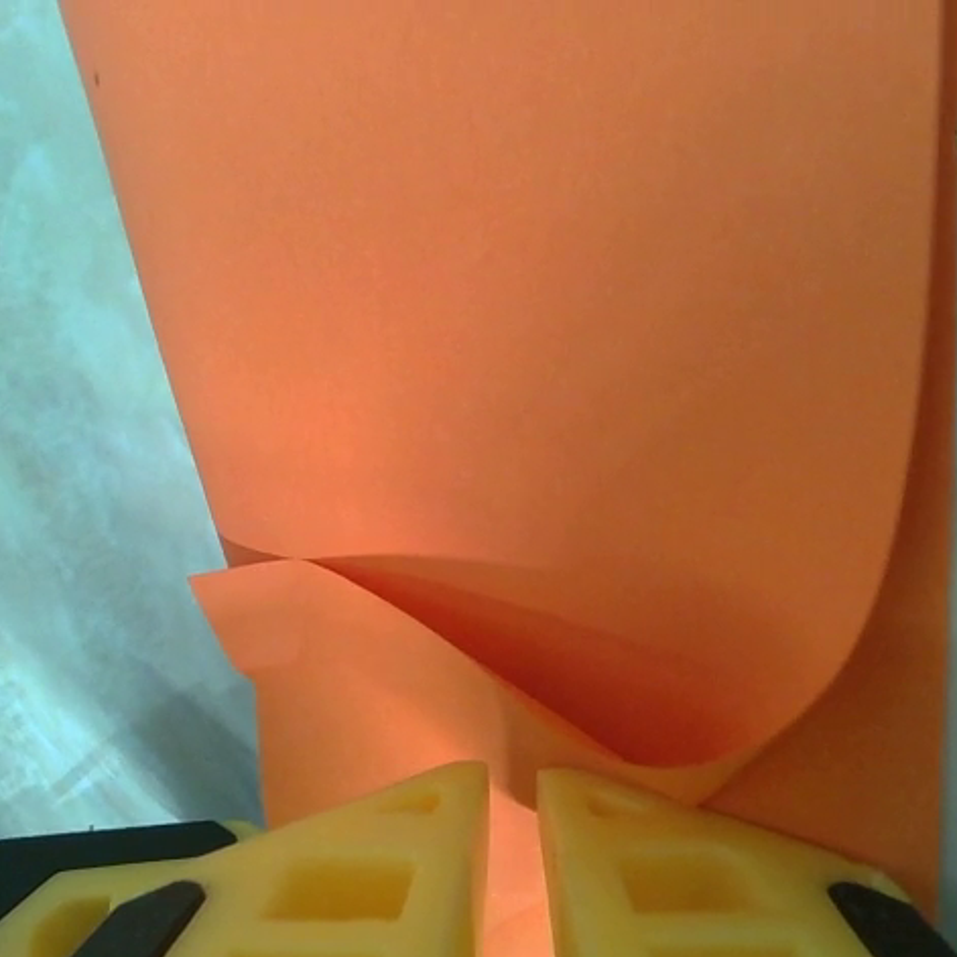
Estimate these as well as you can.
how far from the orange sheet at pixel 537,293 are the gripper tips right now 59 mm
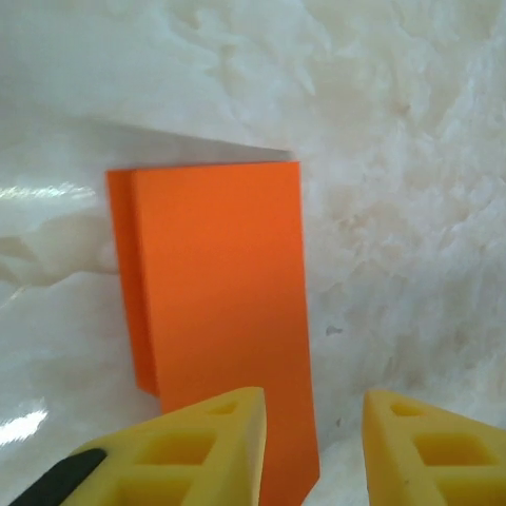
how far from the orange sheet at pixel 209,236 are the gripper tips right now 102 mm
